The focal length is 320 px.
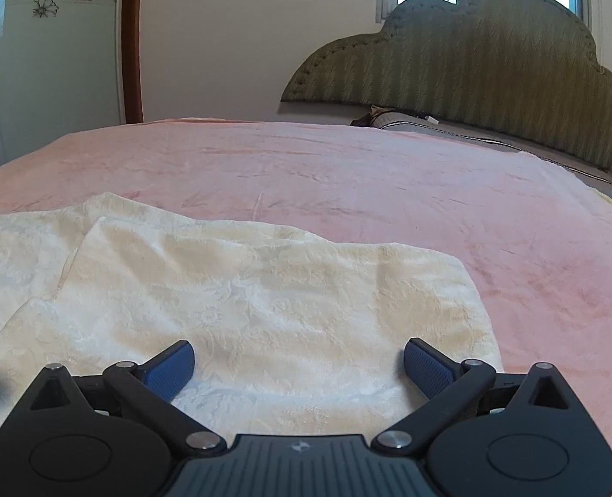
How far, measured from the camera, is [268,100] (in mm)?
1372

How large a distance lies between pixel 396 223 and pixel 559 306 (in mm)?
162

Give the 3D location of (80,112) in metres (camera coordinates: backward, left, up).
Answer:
(-1.077, 0.966, 0.607)

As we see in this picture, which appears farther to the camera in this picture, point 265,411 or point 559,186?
point 559,186

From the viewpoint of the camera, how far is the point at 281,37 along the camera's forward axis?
122.2cm

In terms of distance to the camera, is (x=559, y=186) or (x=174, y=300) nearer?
(x=174, y=300)

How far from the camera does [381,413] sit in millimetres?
124

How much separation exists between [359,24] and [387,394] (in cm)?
147.3

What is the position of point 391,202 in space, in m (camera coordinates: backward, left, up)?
(-0.326, -0.087, 0.048)

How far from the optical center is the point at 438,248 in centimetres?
25.5

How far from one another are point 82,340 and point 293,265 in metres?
0.125

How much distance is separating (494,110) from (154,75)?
63.91 inches

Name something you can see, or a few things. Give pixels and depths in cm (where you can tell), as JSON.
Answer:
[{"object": "green scalloped padded headboard", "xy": [478, 66], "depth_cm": 113.0}, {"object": "pink plush-covered bed", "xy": [347, 180], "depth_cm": 37.1}, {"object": "grey pillow", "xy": [434, 126]}]

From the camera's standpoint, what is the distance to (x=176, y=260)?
184 mm

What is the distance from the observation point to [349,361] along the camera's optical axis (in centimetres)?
14.6

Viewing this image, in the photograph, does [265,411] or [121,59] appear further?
[121,59]

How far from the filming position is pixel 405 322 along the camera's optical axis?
0.162 meters

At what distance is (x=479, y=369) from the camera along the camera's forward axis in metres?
0.083
